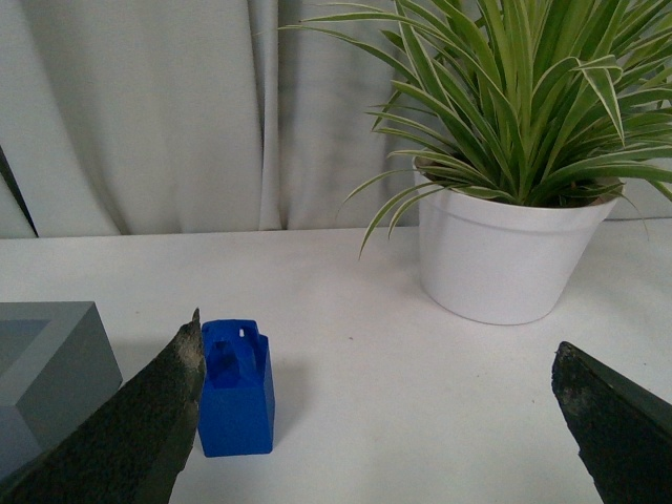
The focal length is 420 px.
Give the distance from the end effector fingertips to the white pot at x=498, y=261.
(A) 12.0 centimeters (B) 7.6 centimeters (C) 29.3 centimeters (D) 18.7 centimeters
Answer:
(C) 29.3 centimeters
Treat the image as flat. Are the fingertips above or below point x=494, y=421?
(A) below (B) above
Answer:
(B) above
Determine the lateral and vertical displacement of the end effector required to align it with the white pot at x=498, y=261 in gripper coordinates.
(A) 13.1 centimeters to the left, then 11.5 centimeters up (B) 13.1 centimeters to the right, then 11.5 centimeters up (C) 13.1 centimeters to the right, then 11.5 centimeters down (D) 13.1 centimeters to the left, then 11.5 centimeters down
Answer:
(C) 13.1 centimeters to the right, then 11.5 centimeters down
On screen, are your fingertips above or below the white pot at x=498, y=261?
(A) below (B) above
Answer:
(A) below
